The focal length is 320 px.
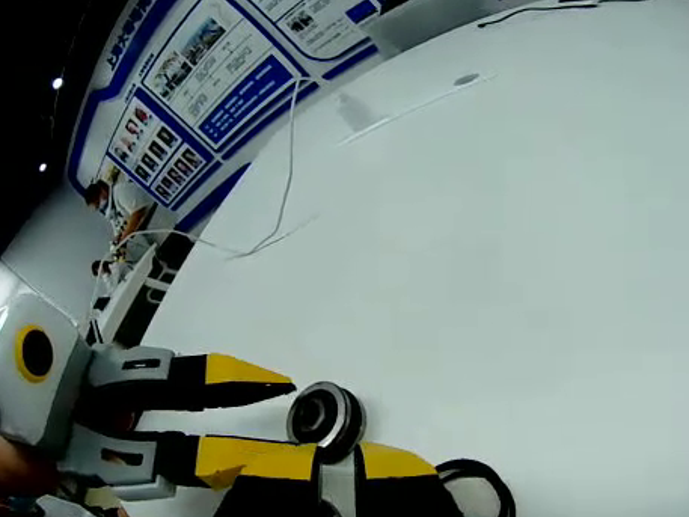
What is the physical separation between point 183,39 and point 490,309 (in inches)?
106.47

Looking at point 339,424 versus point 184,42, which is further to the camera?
point 184,42

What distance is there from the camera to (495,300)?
155 millimetres

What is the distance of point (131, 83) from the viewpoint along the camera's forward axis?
208.2 cm

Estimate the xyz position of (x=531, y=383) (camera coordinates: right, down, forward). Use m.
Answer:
(0.082, 0.052, 0.114)

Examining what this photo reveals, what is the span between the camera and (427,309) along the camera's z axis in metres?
0.180

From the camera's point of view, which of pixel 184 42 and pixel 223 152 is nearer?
pixel 184 42

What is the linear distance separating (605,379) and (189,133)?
3062 mm

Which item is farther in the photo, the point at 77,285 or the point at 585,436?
the point at 77,285

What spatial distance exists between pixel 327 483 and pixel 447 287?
13.1cm

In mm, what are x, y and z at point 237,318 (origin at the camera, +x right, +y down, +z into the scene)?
(-116, 64, 328)

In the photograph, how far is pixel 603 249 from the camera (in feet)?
0.416

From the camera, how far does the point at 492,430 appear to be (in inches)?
4.38

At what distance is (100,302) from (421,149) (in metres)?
3.406

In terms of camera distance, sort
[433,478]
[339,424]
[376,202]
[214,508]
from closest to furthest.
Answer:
[433,478] → [339,424] → [214,508] → [376,202]

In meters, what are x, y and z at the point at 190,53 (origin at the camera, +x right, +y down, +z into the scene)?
(-1.149, -1.622, 1.879)

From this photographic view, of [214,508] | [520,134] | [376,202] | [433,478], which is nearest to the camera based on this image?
[433,478]

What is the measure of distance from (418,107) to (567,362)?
40.2cm

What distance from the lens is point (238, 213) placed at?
2.059ft

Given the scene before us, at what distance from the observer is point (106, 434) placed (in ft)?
0.358

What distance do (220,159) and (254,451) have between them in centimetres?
295.6

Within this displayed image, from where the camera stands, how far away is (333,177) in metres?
0.418

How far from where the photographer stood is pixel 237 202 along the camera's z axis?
71.2cm
